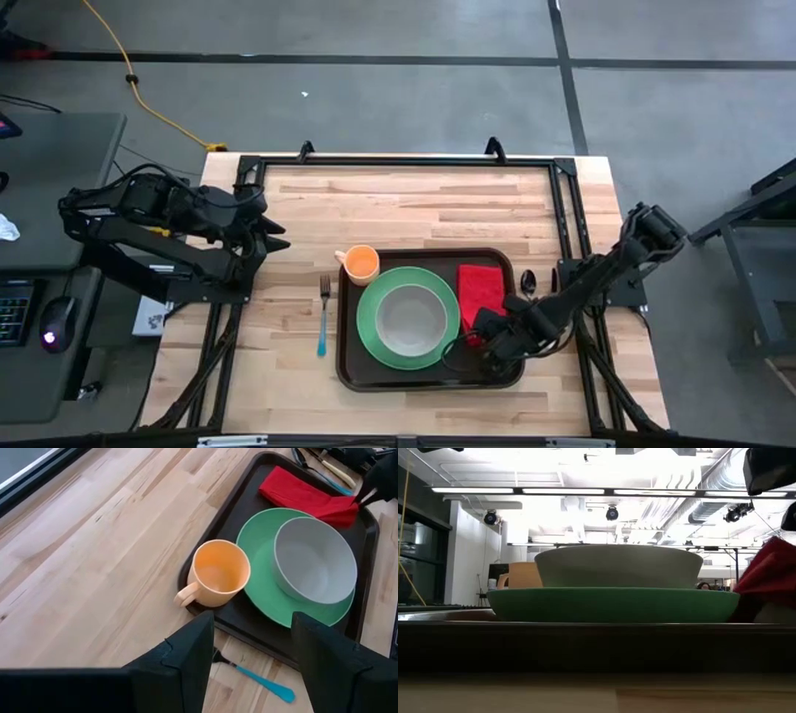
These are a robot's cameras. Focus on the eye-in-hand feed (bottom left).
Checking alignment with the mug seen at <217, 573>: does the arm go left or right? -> Left.
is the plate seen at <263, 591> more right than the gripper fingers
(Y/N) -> Y.
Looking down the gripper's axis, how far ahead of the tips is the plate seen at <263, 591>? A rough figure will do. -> 32 centimetres.
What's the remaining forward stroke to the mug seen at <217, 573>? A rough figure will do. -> 31 centimetres.
